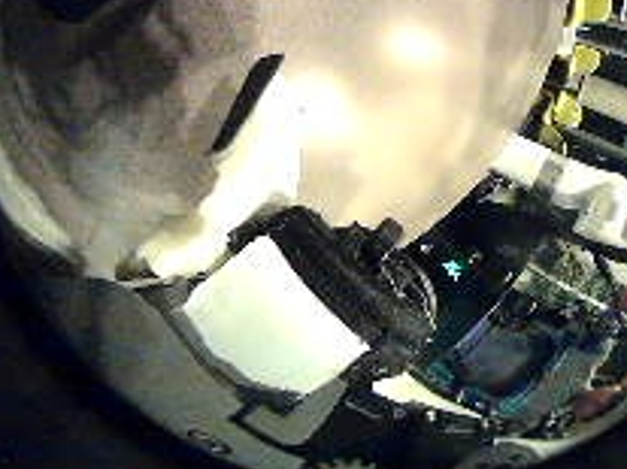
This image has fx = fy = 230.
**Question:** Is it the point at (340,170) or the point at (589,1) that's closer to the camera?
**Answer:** The point at (340,170)

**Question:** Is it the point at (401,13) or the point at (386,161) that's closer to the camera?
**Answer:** The point at (401,13)

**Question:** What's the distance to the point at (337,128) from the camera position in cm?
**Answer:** 11.2 cm

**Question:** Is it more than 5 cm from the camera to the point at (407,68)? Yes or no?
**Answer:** Yes

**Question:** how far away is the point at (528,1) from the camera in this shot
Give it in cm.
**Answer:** 7.4 cm

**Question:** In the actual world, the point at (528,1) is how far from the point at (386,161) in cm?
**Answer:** 23.7 cm

